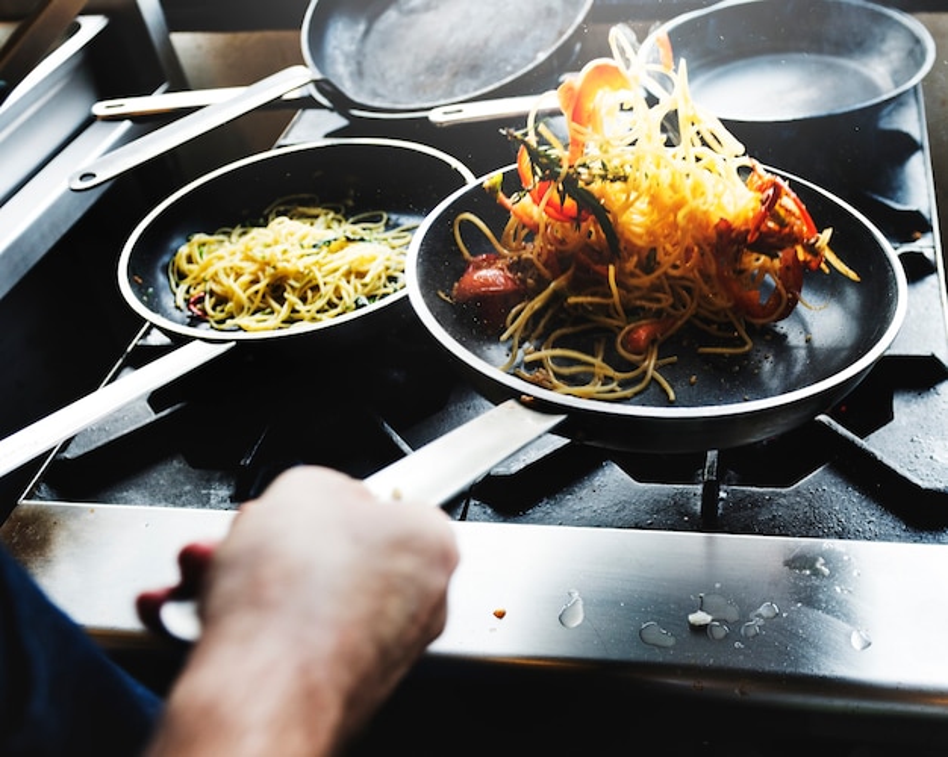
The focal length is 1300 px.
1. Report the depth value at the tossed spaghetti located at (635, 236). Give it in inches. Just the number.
31.2
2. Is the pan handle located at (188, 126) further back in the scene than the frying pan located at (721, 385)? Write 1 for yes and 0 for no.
1
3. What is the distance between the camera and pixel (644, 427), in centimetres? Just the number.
65.9
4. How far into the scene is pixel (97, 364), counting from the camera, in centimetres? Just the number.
125.7
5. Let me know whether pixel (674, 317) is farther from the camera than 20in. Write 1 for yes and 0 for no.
1
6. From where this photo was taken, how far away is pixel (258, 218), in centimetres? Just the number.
98.7
